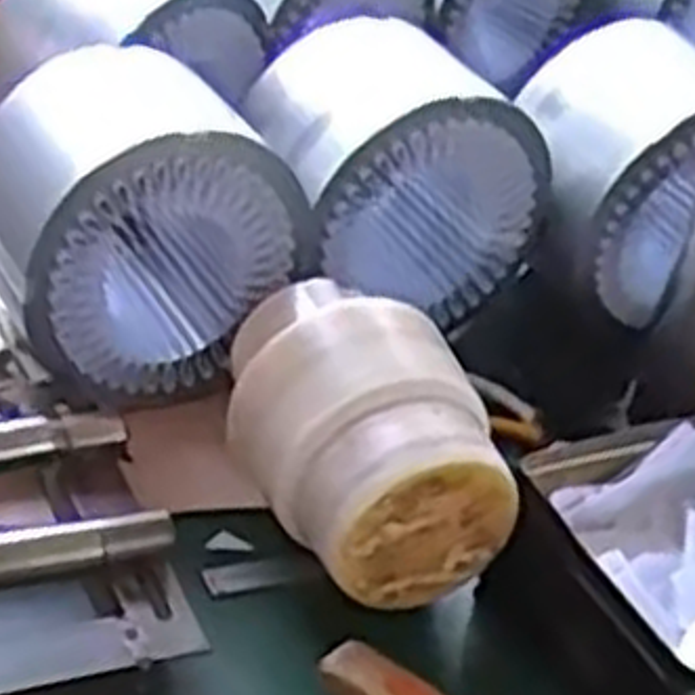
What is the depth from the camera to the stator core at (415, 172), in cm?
81.5
